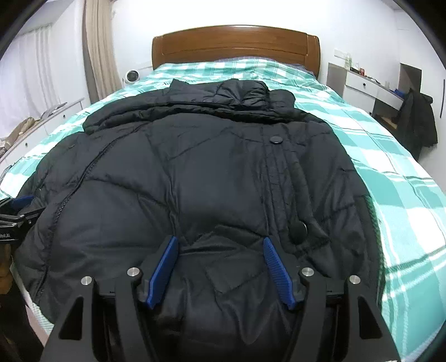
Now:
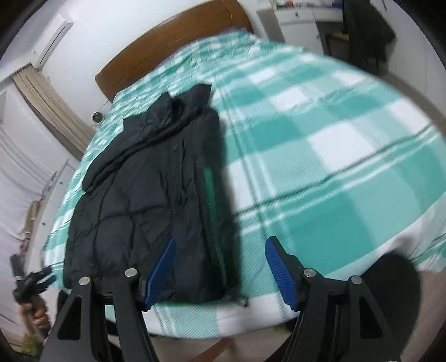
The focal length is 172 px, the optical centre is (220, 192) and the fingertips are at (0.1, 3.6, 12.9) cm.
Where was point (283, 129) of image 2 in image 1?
[388, 189]
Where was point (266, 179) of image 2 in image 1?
[389, 240]
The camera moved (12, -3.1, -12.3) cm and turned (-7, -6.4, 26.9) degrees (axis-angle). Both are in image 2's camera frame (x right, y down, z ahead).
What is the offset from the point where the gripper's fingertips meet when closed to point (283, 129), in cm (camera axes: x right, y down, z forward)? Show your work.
Same point in image 1: (388, 189)
Lens distortion: too large to triangulate
Depth by eye ≈ 24.1 cm
Right of the camera ≈ 9.8 cm
Down from the camera ≈ -9.8 cm
Offset = (right, down, depth) − fingertips = (9.8, -9.8, 24.1) − (0.1, 3.6, 12.9) = (9.7, -13.4, 11.2) cm
If I closed now, would that point be between the fingertips? no
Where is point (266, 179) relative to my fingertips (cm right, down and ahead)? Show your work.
Same point in image 1: (389, 240)
Lens distortion: too large to triangulate
Depth by eye ≈ 20.5 cm
Right of the camera ≈ 5.7 cm
Down from the camera ≈ -1.6 cm
Offset = (right, down, depth) − fingertips = (5.7, -1.6, 20.5) − (0.1, 3.6, 12.9) = (5.6, -5.2, 7.6) cm
If I closed now, would that point be between the fingertips? no
